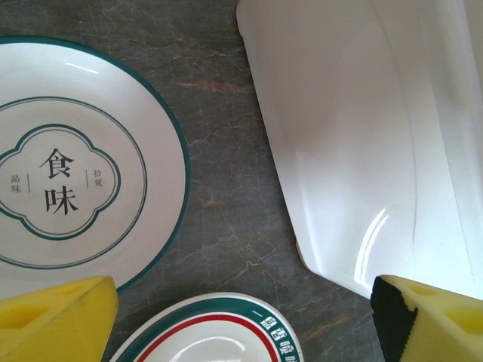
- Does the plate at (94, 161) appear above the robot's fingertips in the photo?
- yes
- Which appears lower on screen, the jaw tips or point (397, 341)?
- point (397, 341)
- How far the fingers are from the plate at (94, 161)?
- 16.5cm
